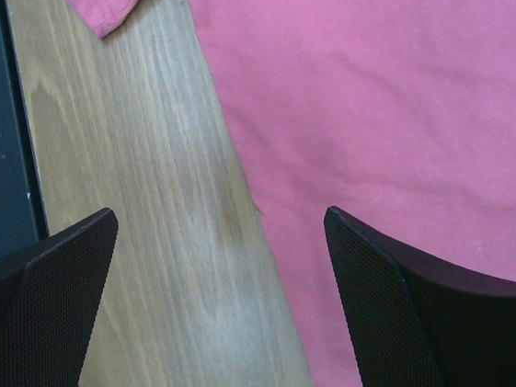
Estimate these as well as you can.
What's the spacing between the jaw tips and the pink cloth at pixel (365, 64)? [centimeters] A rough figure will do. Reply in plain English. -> The gap between the jaw tips and the pink cloth is about 15 cm.
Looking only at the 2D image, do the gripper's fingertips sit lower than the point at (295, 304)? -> No.
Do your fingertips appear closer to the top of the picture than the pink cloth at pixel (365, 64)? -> No.
